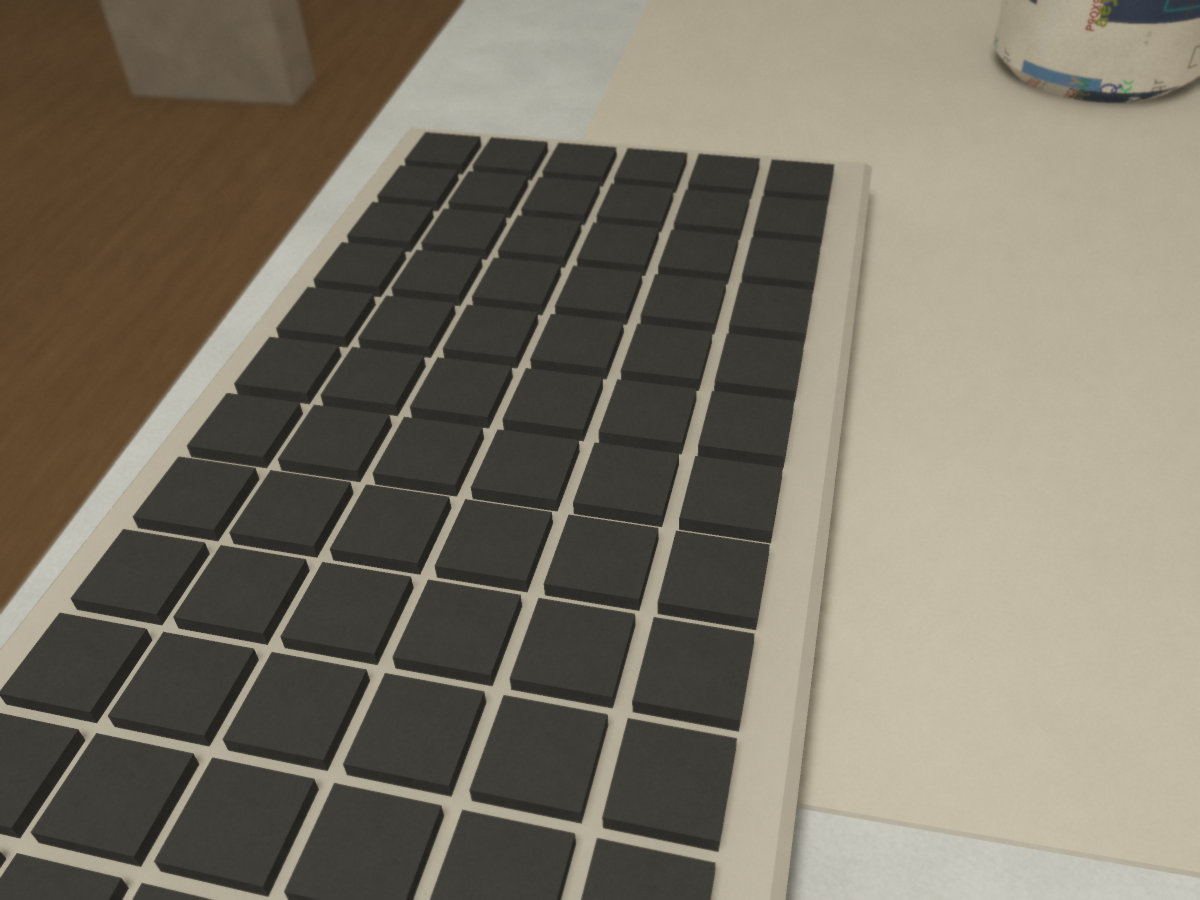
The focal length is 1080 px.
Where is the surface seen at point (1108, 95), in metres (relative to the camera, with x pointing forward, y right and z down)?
(0.326, 0.153, -0.107)

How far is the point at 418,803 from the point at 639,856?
0.031 meters

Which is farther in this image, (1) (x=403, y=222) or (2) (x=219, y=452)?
(1) (x=403, y=222)

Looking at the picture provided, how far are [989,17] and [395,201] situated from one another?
0.237m

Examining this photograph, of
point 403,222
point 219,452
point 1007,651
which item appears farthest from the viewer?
point 403,222

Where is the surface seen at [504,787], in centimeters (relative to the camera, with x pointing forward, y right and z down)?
(15.0, -1.3, 4.7)

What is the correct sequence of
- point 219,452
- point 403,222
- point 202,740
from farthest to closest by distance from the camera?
point 403,222
point 219,452
point 202,740

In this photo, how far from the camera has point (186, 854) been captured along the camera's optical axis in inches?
5.70

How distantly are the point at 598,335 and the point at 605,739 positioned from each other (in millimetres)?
95

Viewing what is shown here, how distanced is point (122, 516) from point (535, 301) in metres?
0.094

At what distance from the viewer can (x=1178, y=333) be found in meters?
0.247

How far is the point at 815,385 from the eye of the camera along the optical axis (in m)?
0.216

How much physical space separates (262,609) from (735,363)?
10.2 centimetres

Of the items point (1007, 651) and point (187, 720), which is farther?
point (1007, 651)

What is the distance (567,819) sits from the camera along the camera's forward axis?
14.9 centimetres

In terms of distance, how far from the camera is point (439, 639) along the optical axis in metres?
0.170

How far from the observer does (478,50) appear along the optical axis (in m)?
0.383

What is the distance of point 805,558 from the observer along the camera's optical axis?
183 mm

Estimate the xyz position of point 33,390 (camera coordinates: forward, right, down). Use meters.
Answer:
(1.426, -0.747, -0.078)

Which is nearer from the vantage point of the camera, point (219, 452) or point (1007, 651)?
point (1007, 651)

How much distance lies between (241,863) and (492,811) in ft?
0.111

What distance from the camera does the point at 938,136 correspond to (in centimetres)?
32.0

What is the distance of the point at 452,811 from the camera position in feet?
0.496
